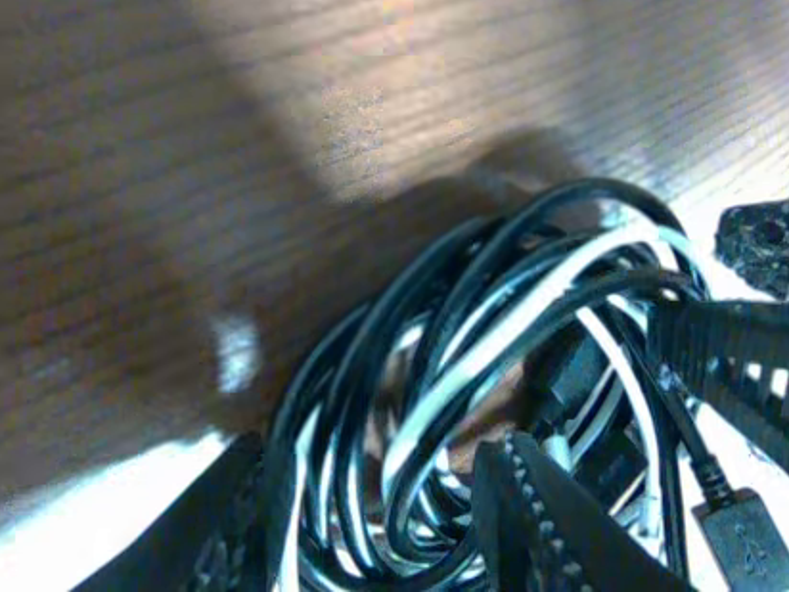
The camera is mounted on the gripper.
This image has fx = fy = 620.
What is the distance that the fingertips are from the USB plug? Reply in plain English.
Estimated at 0.083 m.
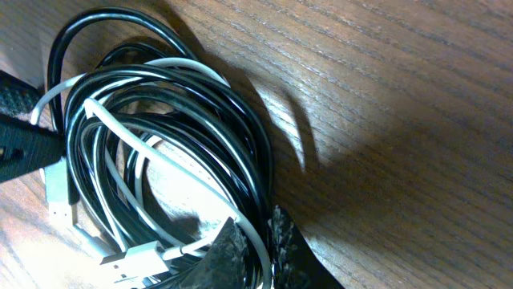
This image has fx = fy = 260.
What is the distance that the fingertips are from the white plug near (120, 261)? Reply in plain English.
Estimated at 0.057 m.
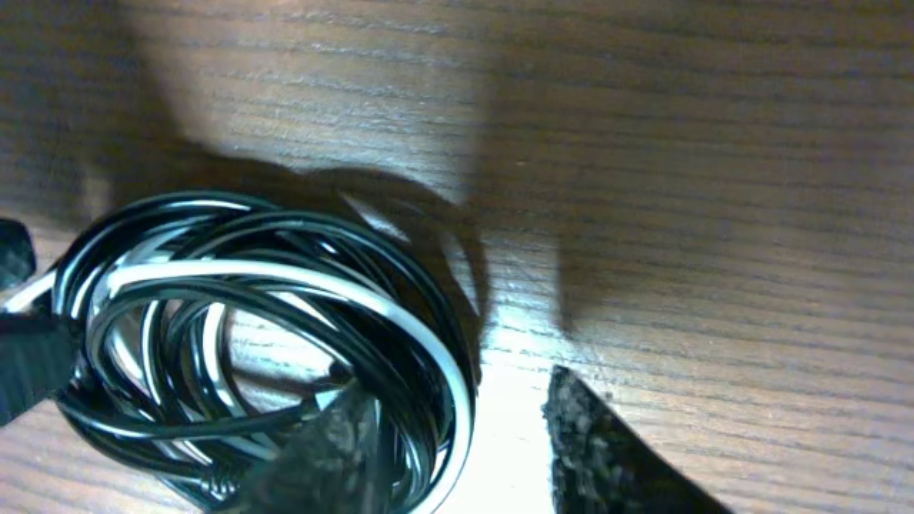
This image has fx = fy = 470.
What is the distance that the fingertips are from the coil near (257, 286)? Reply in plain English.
Estimated at 0.049 m.
